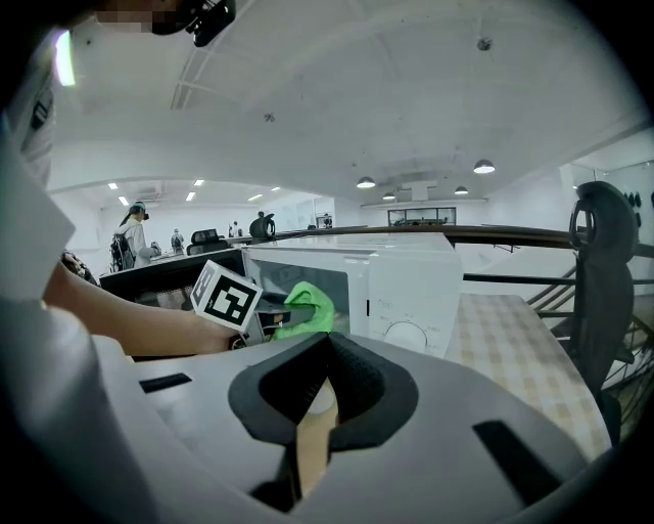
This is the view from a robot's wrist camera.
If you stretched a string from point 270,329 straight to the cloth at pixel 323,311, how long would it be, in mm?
105mm
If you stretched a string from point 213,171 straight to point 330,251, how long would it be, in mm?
3763mm
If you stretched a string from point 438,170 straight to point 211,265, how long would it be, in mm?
7312mm
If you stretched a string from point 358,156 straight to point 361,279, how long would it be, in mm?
5459mm
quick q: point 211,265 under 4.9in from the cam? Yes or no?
no
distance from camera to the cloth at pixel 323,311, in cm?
29.5cm
